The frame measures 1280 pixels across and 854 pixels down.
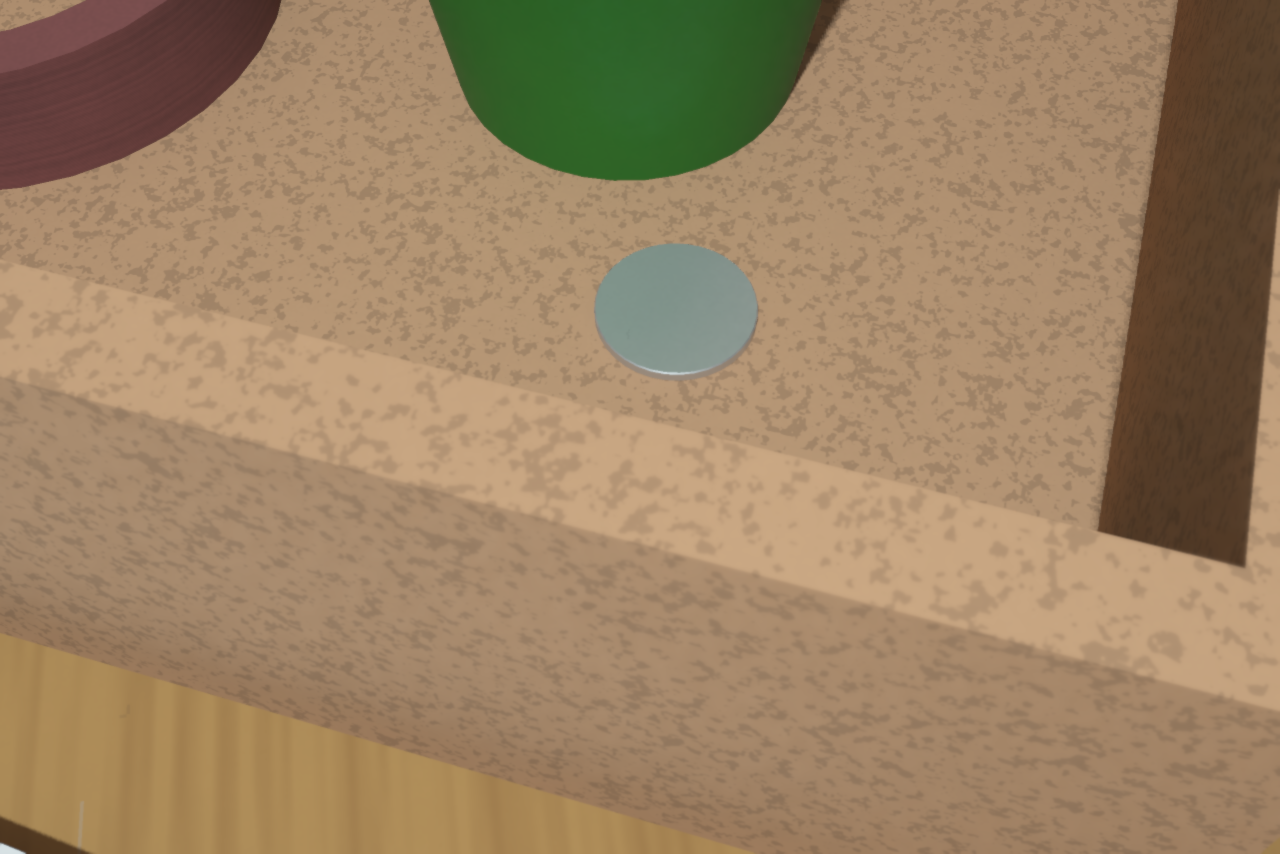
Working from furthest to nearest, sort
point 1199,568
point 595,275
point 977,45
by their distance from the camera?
point 977,45, point 595,275, point 1199,568

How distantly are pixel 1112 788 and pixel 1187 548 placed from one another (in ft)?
0.085

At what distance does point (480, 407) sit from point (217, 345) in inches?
1.02

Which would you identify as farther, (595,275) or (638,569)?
(595,275)

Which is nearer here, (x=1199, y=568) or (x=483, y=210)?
(x=1199, y=568)

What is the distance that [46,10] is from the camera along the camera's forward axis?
26.8cm

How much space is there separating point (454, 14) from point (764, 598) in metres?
0.128

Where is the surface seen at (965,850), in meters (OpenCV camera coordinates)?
(0.036, 0.047, 0.167)

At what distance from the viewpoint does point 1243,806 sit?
0.449 ft

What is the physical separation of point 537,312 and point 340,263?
0.033 metres

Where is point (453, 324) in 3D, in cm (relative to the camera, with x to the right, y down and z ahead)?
(-2.9, -1.6, 23.0)

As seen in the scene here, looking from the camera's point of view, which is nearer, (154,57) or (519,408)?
(519,408)

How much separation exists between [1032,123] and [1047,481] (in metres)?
0.070

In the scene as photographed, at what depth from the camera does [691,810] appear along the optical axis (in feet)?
0.600

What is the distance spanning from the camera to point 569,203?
0.799 feet

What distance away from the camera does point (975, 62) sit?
0.260 meters

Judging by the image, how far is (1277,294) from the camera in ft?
0.468

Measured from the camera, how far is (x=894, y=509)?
130mm

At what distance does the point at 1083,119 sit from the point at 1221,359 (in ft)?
0.350

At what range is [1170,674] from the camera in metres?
0.122

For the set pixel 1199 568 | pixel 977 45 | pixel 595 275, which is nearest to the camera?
pixel 1199 568

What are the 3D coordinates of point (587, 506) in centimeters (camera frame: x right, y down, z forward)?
(-0.5, 0.7, 13.1)

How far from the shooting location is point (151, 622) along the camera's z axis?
0.603ft
